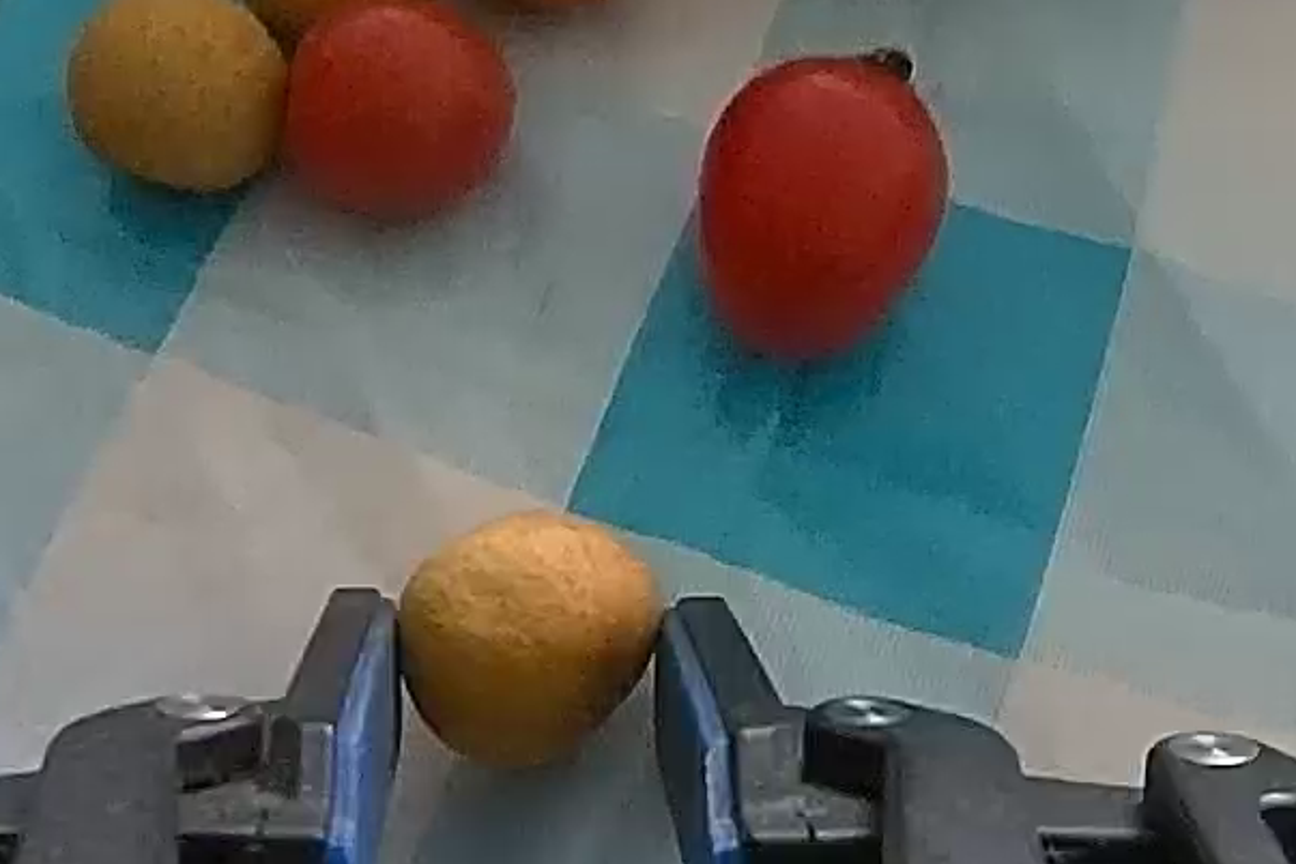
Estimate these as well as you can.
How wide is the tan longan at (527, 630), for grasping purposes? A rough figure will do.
1 inch, roughly.
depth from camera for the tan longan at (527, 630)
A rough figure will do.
It's 5 inches away.
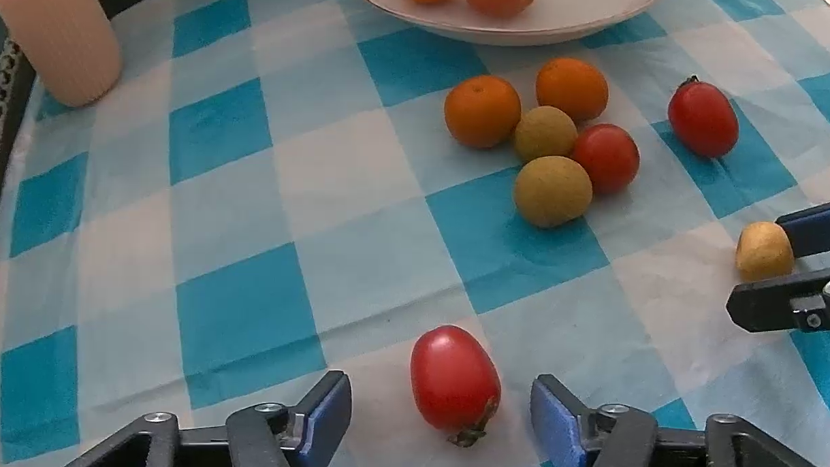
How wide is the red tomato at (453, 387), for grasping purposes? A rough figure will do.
1 inch, roughly.
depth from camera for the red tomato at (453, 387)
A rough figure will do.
It's 6 inches away.
